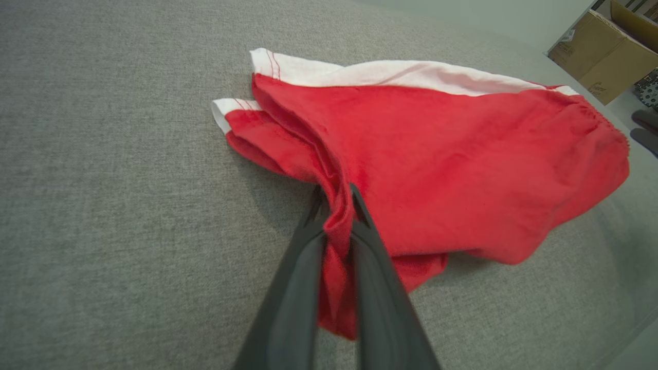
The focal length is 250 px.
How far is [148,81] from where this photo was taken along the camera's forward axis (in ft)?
0.495

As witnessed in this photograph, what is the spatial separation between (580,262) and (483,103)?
15.3 centimetres

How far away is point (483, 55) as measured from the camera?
34.8 centimetres

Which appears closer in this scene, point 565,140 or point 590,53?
point 565,140

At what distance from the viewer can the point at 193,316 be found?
0.101m

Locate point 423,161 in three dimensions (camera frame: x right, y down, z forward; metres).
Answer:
(0.066, -0.011, 0.170)

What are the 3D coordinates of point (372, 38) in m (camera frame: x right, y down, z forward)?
(0.050, -0.152, 0.270)

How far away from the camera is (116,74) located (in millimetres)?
147

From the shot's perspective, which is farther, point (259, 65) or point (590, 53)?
point (590, 53)

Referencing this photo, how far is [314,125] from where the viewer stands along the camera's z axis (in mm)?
144

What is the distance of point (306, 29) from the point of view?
0.239 meters

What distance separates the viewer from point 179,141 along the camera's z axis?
0.136 m

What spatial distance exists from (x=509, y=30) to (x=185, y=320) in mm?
1183

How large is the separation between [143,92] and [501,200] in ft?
0.773

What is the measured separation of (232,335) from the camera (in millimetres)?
102

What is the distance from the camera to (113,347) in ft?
0.291

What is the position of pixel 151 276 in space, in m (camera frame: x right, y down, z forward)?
(-0.074, 0.042, 0.103)

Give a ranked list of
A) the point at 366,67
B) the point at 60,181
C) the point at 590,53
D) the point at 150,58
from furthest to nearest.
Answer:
the point at 590,53
the point at 366,67
the point at 150,58
the point at 60,181

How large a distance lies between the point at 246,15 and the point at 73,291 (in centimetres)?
23.6

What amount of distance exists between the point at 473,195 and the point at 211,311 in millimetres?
163

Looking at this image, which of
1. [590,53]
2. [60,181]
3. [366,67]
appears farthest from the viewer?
[590,53]

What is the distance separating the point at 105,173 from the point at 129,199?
0.063 feet

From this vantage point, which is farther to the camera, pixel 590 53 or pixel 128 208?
pixel 590 53
